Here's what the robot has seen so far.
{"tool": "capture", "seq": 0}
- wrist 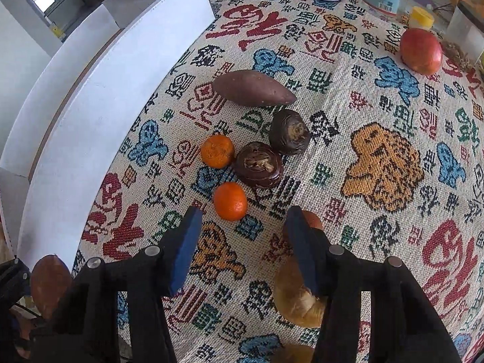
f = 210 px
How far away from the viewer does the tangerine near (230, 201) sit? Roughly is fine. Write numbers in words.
six inches
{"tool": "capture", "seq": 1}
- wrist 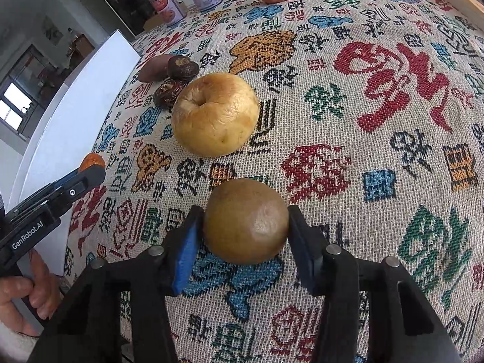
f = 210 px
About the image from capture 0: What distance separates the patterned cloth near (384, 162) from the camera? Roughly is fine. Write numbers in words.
seven inches
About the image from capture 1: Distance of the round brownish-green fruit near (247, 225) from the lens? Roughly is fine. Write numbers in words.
four inches
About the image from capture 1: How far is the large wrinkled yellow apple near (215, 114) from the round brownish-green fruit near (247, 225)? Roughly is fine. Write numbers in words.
three inches
